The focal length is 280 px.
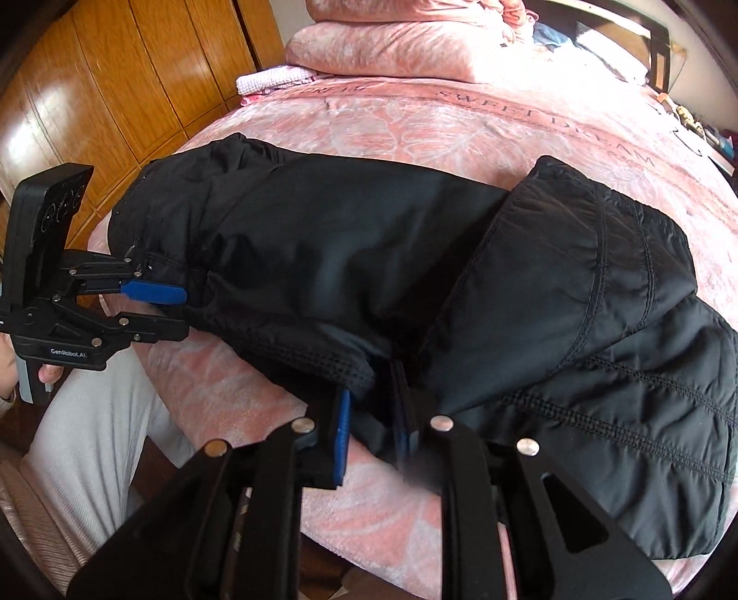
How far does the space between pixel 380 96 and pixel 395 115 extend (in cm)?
12.7

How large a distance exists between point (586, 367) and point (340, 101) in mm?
576

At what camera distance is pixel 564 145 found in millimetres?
268

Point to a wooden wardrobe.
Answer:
(116,79)

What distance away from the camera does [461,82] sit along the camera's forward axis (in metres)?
0.465

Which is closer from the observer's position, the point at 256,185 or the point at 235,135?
the point at 256,185

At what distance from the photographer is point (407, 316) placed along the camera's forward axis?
0.141m

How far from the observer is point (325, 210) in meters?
0.166

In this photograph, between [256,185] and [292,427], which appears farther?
[256,185]

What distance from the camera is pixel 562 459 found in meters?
0.097

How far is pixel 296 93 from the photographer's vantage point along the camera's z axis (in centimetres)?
57.8

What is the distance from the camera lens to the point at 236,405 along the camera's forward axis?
0.497 feet

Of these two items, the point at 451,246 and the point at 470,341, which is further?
the point at 451,246

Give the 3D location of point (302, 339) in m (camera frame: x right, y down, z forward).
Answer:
(-0.033, 0.017, 0.132)

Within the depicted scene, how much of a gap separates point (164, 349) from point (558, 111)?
67.7cm

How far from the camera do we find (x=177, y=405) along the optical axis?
0.522ft

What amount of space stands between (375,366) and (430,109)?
413 mm

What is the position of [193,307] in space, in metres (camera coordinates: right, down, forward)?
(-0.136, 0.003, 0.188)

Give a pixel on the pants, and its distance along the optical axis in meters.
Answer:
(369, 259), 0.156 meters
